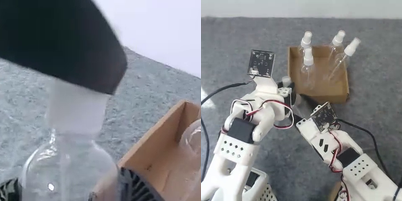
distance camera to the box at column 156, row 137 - 0.256 meters
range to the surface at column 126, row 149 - 0.297 meters
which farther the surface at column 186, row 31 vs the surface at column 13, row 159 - the surface at column 186, row 31
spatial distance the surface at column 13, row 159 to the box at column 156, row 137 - 0.127 meters
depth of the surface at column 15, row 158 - 0.270 meters
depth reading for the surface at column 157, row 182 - 0.266 meters
